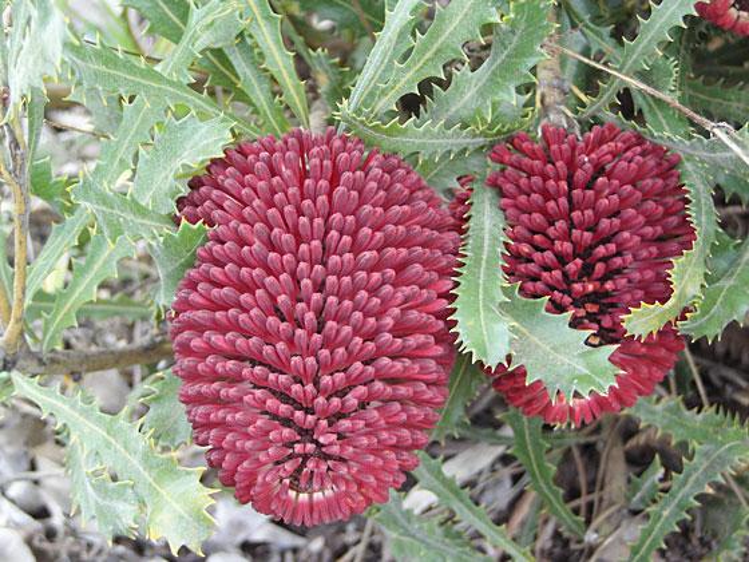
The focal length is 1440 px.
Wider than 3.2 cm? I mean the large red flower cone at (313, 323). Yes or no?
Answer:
yes
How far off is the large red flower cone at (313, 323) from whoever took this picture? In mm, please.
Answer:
Estimated at 325 mm.
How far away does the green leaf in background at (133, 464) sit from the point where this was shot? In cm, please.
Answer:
That's 34.8 cm.
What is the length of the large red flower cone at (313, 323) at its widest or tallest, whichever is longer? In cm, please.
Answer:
My estimate is 8.9 cm.
